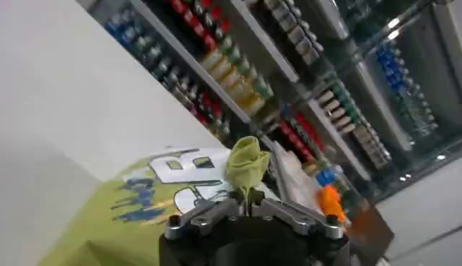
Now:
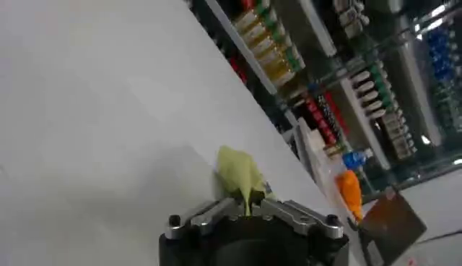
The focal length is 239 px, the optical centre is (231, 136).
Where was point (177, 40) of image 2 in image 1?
[129, 101]
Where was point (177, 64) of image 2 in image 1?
[129, 124]
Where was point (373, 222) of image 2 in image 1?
[353, 233]
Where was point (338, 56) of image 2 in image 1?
[301, 80]
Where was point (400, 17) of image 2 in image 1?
[350, 41]
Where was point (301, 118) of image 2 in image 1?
[275, 142]
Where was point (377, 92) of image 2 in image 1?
[343, 109]
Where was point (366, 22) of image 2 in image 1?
[320, 49]
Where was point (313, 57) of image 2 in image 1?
[280, 84]
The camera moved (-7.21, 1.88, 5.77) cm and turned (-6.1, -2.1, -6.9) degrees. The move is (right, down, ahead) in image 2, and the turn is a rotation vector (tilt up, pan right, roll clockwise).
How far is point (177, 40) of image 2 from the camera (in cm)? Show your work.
Match in image 1: (129, 101)
Lens distortion: small
With the camera's turn undone = (129, 101) rotated by (6.1, 2.1, 6.9) degrees = (143, 64)
Parallax in x = 143 - 177 = -34 px
Pixels from centre = 143 - 231 = -88 px
Depth = (focal length * move right - pixels from centre * move ahead) / parallax = (239 * (-7.21) - (-88) * 5.77) / (-34) = (-1723.19 - (-507.76)) / (-34) = -1215.43 / (-34) = 35.7 cm
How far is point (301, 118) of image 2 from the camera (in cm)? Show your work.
Match in image 1: (275, 142)
Lens distortion: small
With the camera's turn undone = (275, 142) rotated by (6.1, 2.1, 6.9) degrees = (285, 122)
Parallax in x = 285 - 301 = -16 px
Pixels from centre = 285 - 231 = 54 px
Depth = (focal length * move right - pixels from centre * move ahead) / parallax = (239 * (-7.21) - 54 * 5.77) / (-16) = (-1723.19 - 311.58) / (-16) = -2034.77 / (-16) = 127.2 cm
